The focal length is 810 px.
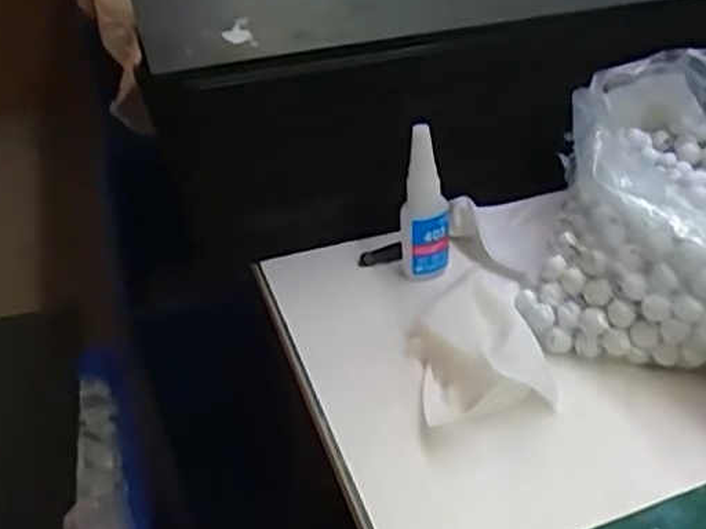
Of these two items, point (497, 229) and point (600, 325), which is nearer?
point (600, 325)

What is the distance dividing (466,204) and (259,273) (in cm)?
15.6

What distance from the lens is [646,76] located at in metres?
0.587

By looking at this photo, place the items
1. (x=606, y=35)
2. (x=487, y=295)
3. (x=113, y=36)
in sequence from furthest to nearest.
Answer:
(x=113, y=36) > (x=606, y=35) > (x=487, y=295)

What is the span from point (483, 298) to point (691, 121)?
242 millimetres

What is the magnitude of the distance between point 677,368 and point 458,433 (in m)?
0.137

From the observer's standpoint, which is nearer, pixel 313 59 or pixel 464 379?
pixel 464 379

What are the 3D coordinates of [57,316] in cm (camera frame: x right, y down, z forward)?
(-31.9, 5.5, 91.8)

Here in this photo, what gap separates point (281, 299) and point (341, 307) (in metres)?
0.045

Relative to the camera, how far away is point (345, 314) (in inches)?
21.20

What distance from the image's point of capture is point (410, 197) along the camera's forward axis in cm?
54.5

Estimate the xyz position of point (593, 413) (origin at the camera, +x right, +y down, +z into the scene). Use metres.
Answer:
(0.132, 0.082, 0.442)

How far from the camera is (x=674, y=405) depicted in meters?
0.446

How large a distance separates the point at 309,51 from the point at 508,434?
0.269 m

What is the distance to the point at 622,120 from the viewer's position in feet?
1.989

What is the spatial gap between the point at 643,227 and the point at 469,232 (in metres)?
0.164

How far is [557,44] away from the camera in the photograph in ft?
1.903

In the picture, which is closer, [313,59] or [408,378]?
[408,378]

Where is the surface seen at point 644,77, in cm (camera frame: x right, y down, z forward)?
(22.0, -14.1, 58.7)

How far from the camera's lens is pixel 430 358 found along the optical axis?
48.6 cm

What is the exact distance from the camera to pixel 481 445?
433mm

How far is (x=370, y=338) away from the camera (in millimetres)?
511

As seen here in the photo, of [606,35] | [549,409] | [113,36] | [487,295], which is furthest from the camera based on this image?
[113,36]
